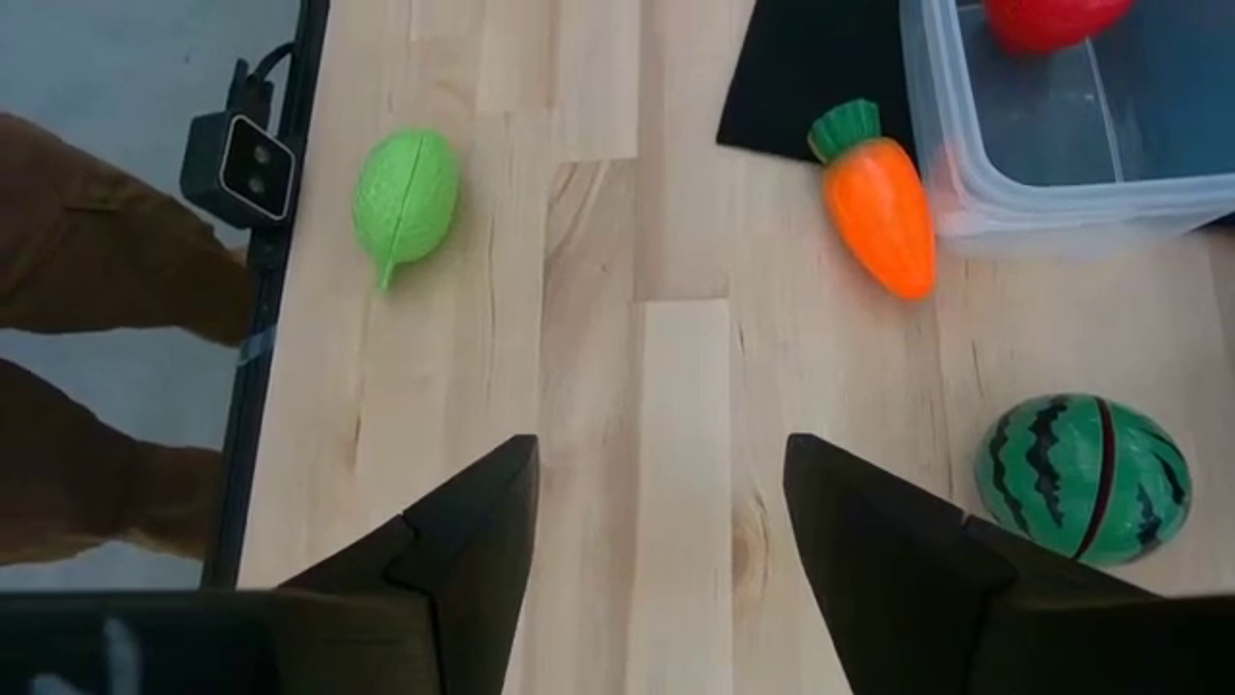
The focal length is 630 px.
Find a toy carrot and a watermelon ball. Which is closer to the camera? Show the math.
Toy carrot: at (877, 203), depth ≈ 25.9 cm
Watermelon ball: at (1083, 470), depth ≈ 20.1 cm
Compare the depths: 20.1 < 25.9
Closer to the camera: watermelon ball
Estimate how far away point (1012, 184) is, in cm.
20.4
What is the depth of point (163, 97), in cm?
155.0
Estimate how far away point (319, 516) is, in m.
0.302
